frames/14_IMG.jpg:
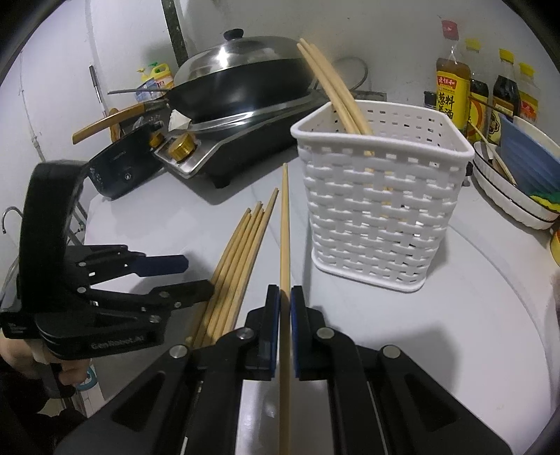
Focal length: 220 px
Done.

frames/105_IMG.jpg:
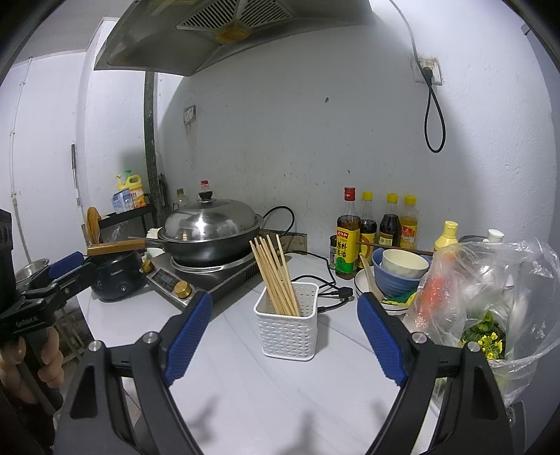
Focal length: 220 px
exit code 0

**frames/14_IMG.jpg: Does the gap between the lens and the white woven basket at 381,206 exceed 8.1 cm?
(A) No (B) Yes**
(B) Yes

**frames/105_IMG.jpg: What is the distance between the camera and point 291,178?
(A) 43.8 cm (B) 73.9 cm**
(B) 73.9 cm

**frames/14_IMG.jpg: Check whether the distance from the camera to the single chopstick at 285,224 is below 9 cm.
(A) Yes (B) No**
(B) No

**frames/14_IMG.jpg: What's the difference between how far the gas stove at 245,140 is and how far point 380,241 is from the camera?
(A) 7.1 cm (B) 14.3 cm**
(B) 14.3 cm

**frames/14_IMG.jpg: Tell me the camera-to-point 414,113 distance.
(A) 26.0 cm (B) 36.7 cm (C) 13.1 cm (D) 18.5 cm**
(C) 13.1 cm

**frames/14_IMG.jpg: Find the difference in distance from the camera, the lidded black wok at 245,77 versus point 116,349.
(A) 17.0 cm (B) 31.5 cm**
(A) 17.0 cm

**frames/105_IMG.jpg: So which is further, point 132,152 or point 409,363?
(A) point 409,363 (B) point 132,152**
(B) point 132,152

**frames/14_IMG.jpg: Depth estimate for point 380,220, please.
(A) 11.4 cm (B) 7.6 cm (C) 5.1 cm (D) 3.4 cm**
(A) 11.4 cm

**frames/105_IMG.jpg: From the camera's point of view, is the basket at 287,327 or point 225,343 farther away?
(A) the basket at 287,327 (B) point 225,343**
(B) point 225,343

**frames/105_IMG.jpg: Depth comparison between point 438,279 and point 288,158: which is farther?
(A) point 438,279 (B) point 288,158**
(B) point 288,158

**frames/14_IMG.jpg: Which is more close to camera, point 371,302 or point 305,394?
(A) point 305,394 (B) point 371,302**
(A) point 305,394

